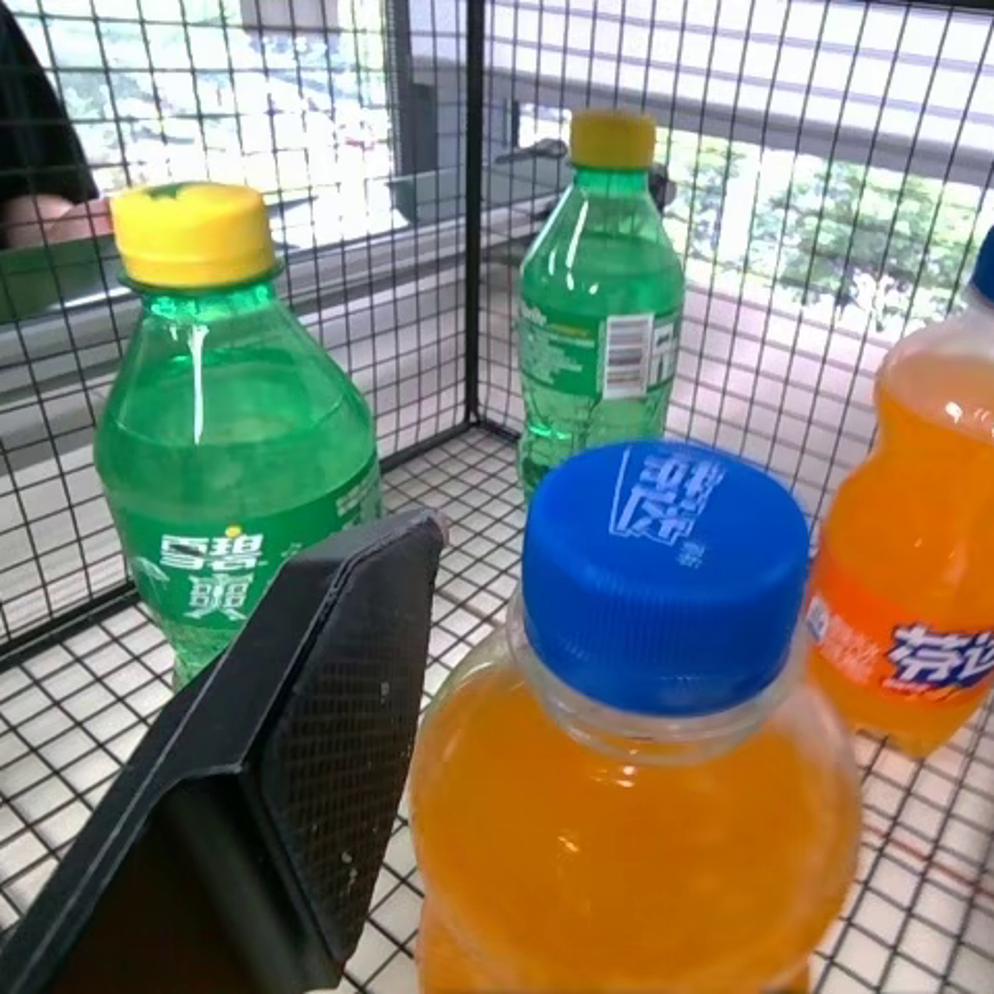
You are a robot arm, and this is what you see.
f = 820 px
Input: Teleop here, how wide is the cap at [661, 547] so I can set the jaws in meters?
Output: About 0.028 m.
Input: Which is closest to the camera between the cap at [661, 547] and the bottle at [235, 444]?
Output: The cap.
